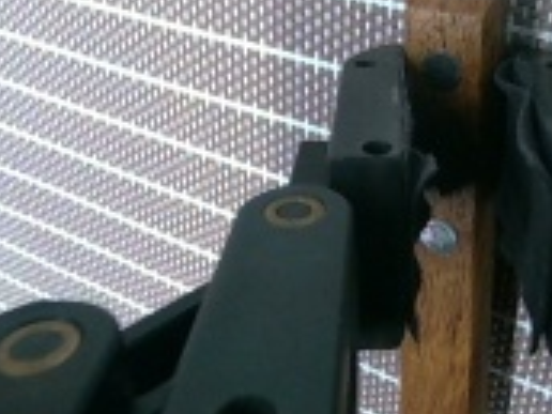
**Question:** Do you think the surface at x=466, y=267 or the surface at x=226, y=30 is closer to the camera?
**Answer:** the surface at x=466, y=267

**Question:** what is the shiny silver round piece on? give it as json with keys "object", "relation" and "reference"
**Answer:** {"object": "shiny silver round piece", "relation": "on", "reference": "wooden strip"}

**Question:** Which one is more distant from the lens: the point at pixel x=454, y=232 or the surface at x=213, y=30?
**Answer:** the surface at x=213, y=30

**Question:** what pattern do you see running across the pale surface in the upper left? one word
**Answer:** stripes

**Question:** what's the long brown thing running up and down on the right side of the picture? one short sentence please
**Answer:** it's a strip of wood.

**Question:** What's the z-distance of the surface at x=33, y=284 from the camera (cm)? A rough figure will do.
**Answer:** approximately 21 cm

